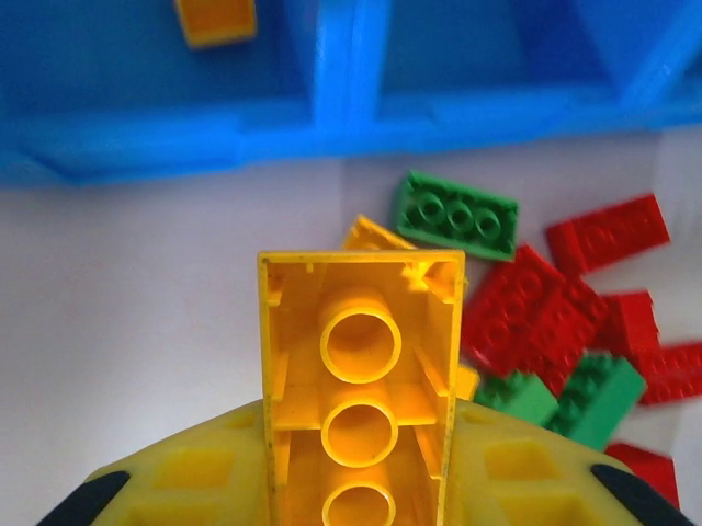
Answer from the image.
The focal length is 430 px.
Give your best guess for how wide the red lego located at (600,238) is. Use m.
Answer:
0.030 m
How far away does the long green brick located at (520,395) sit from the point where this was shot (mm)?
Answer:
203 mm
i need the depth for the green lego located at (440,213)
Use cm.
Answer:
21.6 cm
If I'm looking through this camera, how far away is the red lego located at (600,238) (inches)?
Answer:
9.4 in
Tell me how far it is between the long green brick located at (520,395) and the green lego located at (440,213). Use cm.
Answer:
9.5 cm
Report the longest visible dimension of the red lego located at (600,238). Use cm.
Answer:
6.9 cm
